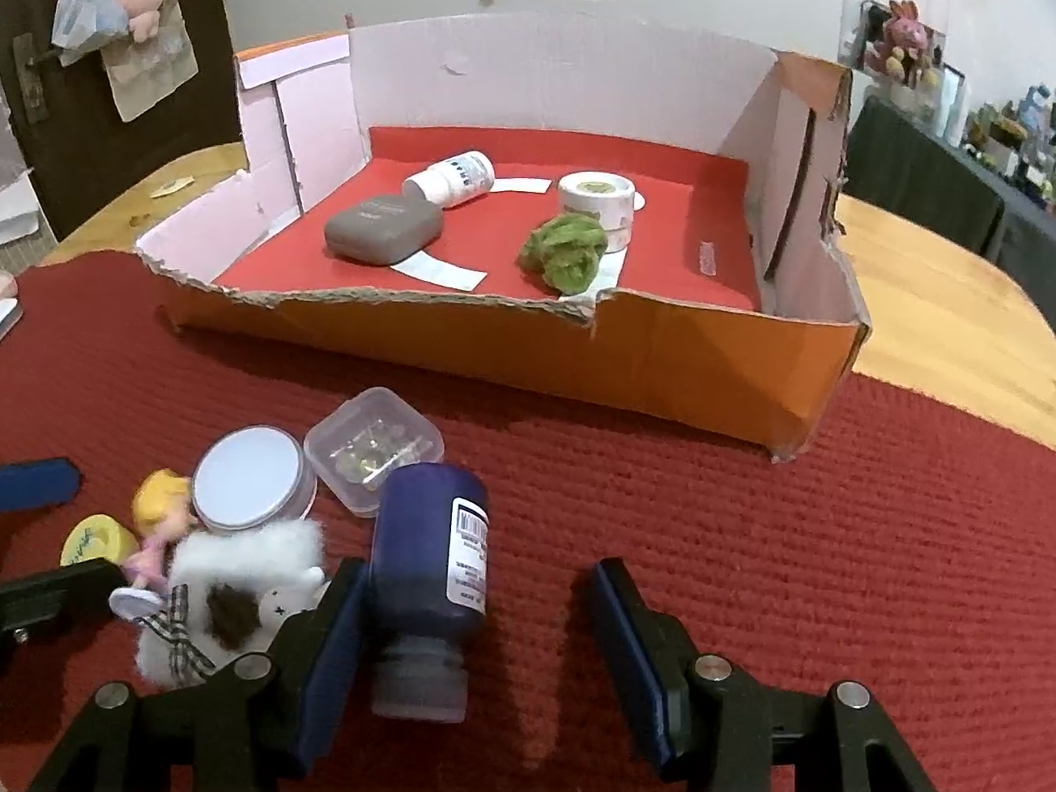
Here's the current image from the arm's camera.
Operator: Which way, left or right in the camera view, would the green scrunchie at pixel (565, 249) need to slide to close the horizontal gap with the round white-lidded jar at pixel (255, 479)?
A. right
B. left
Robot: B. left
Operator: After swapping the positions of the round white-lidded jar and the dark blue bottle at pixel (431, 526) in an editor, which side of the dark blue bottle at pixel (431, 526) is the round white-lidded jar on, right or left?
A. left
B. right
Robot: B. right
Operator: If the camera may only move in a straight line, which of the dark blue bottle at pixel (431, 526) or the green scrunchie is the shorter trip to bump?
A. the dark blue bottle
B. the green scrunchie
Robot: A. the dark blue bottle
Operator: Zoomed in at the bottom of this image and scrolling up, which of the dark blue bottle at pixel (431, 526) or the green scrunchie comes into view first?
A. the green scrunchie
B. the dark blue bottle
Robot: B. the dark blue bottle
Operator: If a hook dragged the cardboard box at pixel (746, 351) horizontally until it lined up with the picture's centre, would it move left or right?
A. right
B. left
Robot: B. left
